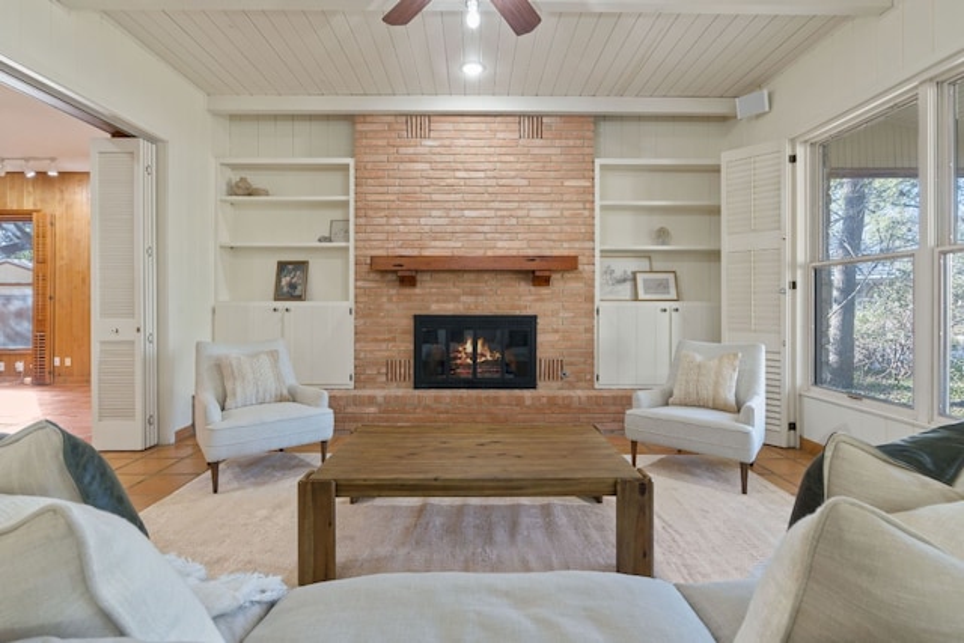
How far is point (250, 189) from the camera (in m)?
4.730
